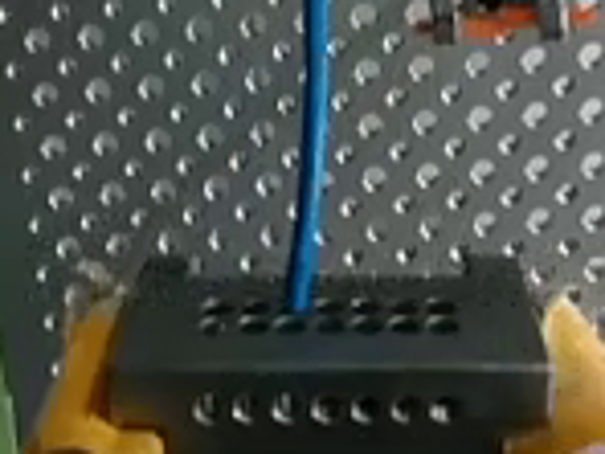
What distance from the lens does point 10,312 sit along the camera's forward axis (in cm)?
48.5

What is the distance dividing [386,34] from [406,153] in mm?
45

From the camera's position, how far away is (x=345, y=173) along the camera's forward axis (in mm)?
456

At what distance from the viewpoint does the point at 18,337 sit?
488mm

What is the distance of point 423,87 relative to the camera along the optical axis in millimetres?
443

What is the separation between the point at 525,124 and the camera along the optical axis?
44.5 centimetres

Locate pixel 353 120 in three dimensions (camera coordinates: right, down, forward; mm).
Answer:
(19, -39, 450)

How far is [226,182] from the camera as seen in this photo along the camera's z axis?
46.3cm

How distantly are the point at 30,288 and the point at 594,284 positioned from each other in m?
0.216

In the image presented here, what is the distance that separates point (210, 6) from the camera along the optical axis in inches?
17.33

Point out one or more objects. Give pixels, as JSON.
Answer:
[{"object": "blue cable", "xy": [316, 2]}]

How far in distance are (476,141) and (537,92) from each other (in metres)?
0.028

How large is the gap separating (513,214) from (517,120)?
3.6cm

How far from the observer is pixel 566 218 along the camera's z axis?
1.490ft

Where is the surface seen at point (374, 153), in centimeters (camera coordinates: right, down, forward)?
(2.6, -2.7, 45.2)
